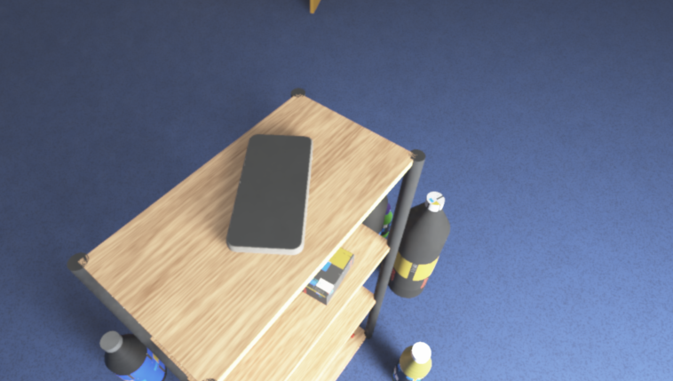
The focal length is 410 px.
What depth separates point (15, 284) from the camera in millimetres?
916

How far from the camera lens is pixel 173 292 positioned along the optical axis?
0.339 m

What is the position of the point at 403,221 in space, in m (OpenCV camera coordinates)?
(0.085, 0.039, 0.529)

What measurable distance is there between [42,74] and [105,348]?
1179 mm

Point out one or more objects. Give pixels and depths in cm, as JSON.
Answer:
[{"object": "phone", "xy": [272, 196], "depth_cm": 39.4}, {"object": "bottle", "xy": [419, 247], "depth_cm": 76.4}]

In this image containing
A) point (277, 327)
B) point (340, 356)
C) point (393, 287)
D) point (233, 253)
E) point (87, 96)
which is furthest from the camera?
point (87, 96)

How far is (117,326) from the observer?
2.848ft

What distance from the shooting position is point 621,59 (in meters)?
1.538

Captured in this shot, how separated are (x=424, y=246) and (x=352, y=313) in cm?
17.7

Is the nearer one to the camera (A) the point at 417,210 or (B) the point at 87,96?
(A) the point at 417,210

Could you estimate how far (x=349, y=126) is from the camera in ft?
1.540

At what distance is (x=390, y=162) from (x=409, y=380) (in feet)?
1.607

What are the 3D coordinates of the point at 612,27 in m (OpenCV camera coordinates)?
(1.090, -0.647, 1.674)

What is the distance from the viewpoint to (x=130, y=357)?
679 millimetres

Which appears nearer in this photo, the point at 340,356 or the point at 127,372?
the point at 127,372

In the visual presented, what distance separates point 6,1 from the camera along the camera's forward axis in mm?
1675

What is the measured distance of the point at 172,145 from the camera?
119.9cm

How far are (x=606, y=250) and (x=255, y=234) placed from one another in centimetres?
99.0
